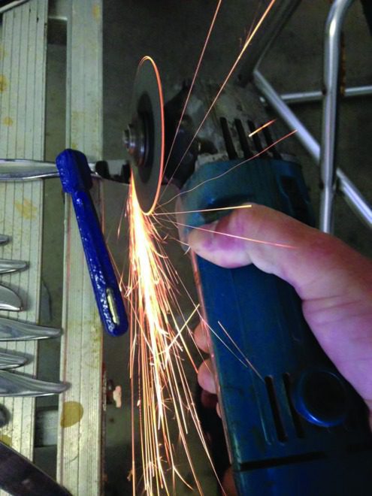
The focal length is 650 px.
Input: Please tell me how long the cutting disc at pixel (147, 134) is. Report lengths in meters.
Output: 0.114 meters
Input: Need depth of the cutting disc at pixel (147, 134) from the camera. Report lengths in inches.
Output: 18.5 inches
